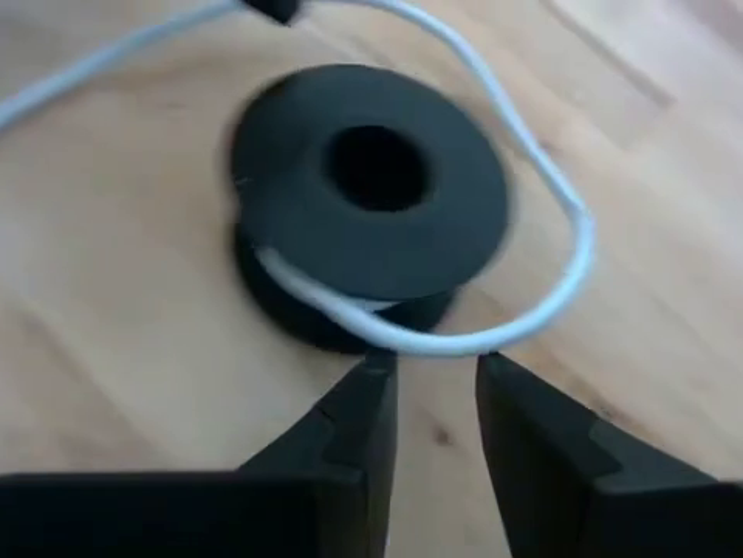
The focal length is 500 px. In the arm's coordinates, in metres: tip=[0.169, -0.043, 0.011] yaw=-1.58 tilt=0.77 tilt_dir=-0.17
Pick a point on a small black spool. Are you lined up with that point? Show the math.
Small black spool: at (364, 169)
Going straight down, the gripper lands at: (416, 391)
Offset right in the image ≈ -0.017 m
Offset up in the image ≈ 0.048 m
Image right, in the arm's axes = (cos(yaw), sin(yaw)) = (cos(-1.58), sin(-1.58)) = (-0.009, -1.000)
Image up, in the arm's axes = (-sin(yaw), cos(yaw)) = (1.000, -0.009)
Move = offset right * image right + offset up * image up = -0.017 * (-0.009, -1.000) + 0.048 * (1.000, -0.009) = (0.048, 0.017) m
Target = tip + move = (0.169, -0.043) + (0.048, 0.017) = (0.217, -0.026) m
Length of the move = sqrt(0.048^2 + 0.017^2) = 0.051 m
Lined up (within 0.02 m)? 0.051 >= 0.02, so no
